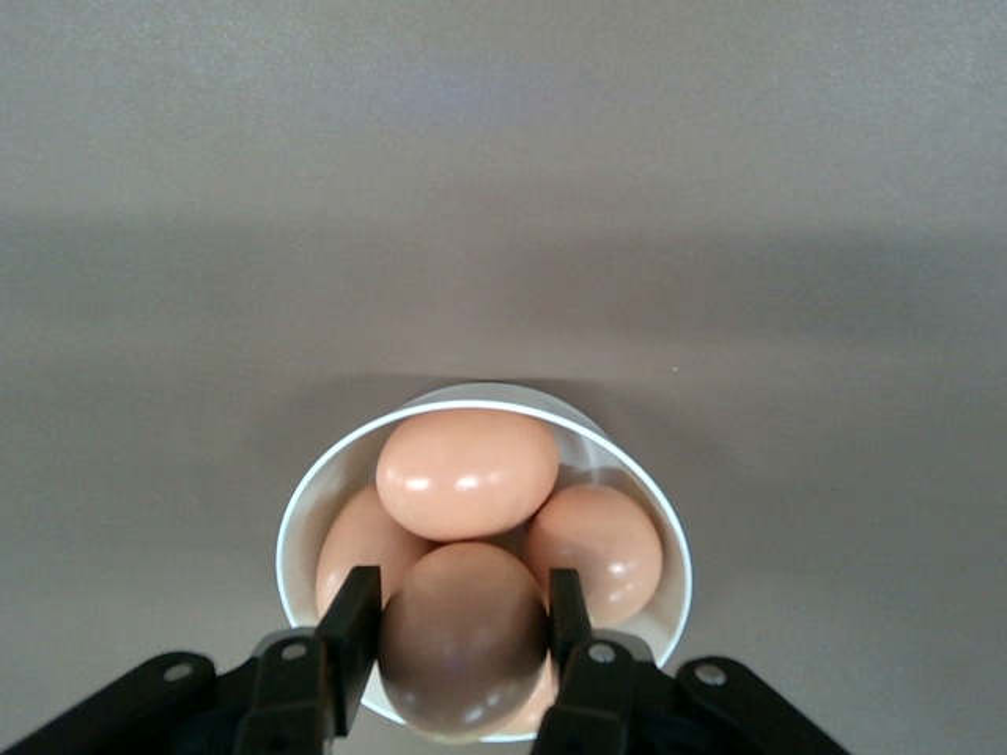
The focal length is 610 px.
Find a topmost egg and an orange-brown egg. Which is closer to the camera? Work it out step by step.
Topmost egg: at (463, 472), depth ≈ 15.7 cm
Orange-brown egg: at (466, 622), depth ≈ 13.6 cm
Compare the depths: 13.6 < 15.7
Closer to the camera: orange-brown egg
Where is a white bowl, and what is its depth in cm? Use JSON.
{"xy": [589, 455], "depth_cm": 18.8}
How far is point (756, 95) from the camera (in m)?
0.167
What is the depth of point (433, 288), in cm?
18.9
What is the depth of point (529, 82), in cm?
16.9
